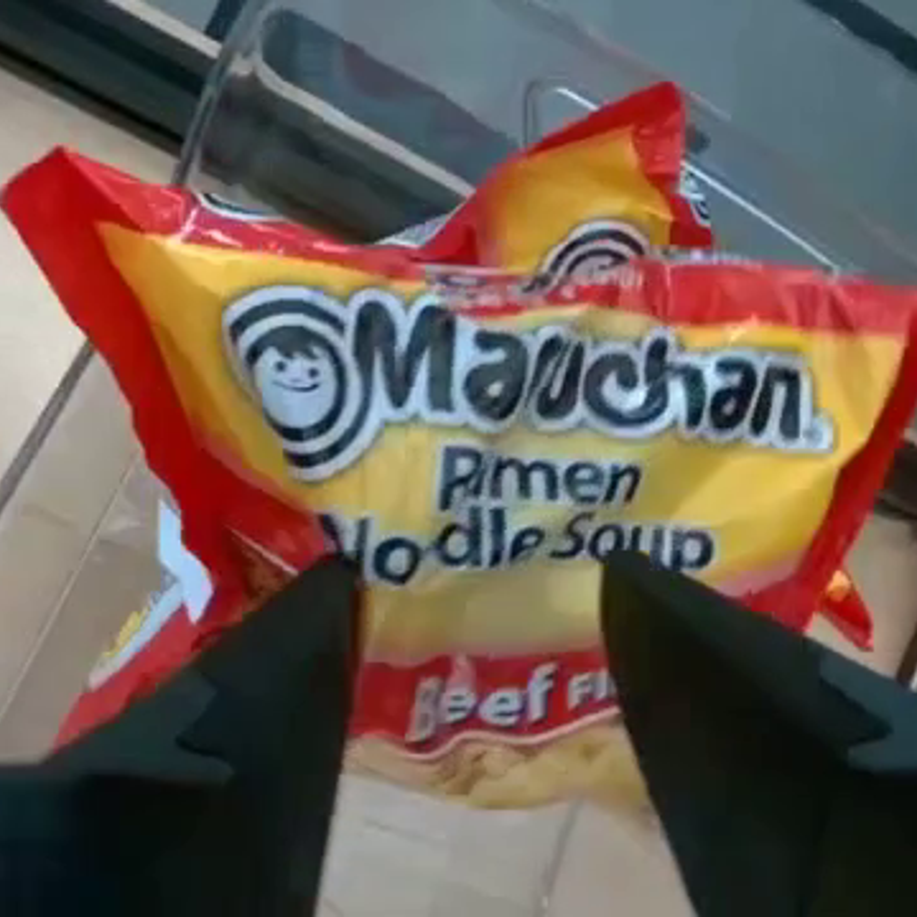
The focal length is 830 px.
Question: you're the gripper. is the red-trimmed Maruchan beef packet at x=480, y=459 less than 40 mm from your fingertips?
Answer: Yes

